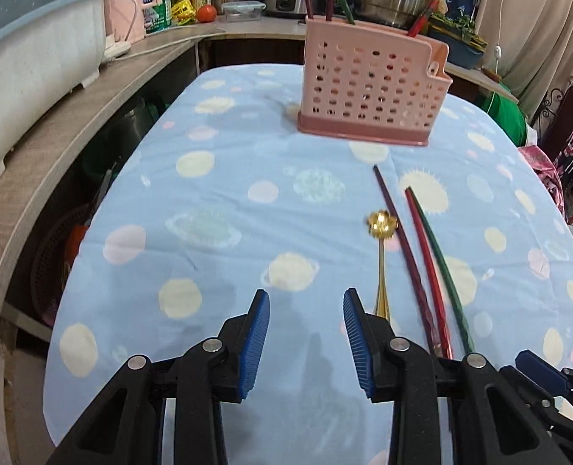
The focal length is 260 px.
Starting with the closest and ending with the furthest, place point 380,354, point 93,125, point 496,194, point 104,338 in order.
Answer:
point 380,354 < point 104,338 < point 93,125 < point 496,194

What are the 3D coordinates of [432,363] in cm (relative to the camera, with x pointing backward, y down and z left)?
(-6.3, 4.0, -4.3)

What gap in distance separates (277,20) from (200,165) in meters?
0.788

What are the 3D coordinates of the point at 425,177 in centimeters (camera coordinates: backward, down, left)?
(-27.0, -6.4, -16.2)

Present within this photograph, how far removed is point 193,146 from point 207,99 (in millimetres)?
135

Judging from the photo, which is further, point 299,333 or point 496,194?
point 496,194

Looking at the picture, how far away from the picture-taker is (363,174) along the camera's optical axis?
0.268 metres

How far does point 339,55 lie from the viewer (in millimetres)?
224

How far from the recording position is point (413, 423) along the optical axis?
44 millimetres

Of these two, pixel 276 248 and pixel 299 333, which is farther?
pixel 276 248

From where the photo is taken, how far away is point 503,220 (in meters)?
0.238

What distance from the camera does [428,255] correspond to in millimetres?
207

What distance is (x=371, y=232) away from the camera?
0.732ft

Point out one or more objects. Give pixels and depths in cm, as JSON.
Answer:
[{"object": "pink caddy", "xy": [372, 88], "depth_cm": 25.1}]

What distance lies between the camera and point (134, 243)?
0.684 ft

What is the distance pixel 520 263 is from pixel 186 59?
0.823 m

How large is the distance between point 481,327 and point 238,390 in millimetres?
212

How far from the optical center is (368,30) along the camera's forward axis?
192 mm
